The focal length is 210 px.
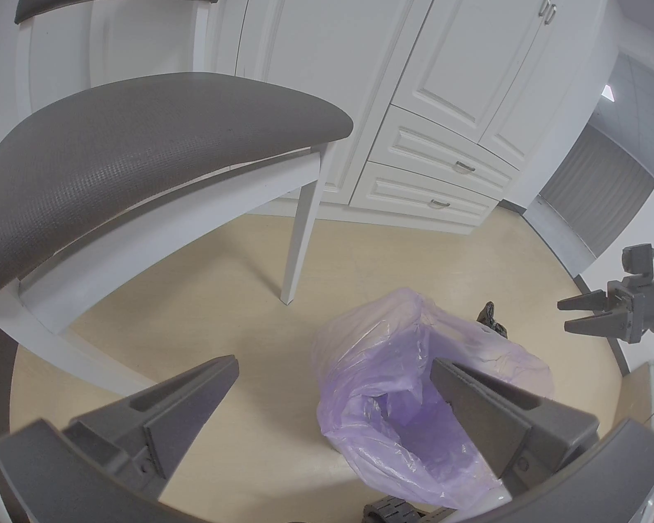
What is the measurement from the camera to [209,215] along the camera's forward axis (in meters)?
0.16

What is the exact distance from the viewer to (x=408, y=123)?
0.53 metres

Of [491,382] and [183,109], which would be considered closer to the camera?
[491,382]

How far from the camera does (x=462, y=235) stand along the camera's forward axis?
3.408ft

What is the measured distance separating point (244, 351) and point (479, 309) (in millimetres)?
810

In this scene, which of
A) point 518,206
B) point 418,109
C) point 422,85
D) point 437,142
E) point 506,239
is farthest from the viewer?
point 518,206

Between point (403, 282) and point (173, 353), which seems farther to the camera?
point (403, 282)

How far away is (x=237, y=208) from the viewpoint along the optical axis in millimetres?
184

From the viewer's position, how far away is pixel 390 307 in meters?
0.25

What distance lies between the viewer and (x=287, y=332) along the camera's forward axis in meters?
0.49

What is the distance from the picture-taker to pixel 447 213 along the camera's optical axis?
0.86 meters

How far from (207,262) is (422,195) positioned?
76.9 centimetres

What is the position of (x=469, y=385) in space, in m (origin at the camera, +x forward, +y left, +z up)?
(0.060, -0.050, -0.044)

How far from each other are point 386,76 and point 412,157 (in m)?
0.27

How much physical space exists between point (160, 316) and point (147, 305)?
0.155 feet

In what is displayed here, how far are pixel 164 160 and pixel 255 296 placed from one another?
1.538 feet

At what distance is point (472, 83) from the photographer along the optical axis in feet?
1.44

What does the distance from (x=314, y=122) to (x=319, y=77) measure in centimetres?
39.0

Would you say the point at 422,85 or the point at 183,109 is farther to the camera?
the point at 422,85

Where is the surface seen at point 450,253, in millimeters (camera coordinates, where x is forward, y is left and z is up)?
(883, -561, 33)

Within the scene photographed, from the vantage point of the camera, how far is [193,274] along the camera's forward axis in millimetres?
509

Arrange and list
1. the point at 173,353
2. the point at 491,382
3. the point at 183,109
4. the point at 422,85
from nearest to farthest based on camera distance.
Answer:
the point at 491,382
the point at 183,109
the point at 173,353
the point at 422,85

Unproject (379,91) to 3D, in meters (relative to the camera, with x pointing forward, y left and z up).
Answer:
(0.451, -0.133, 0.441)
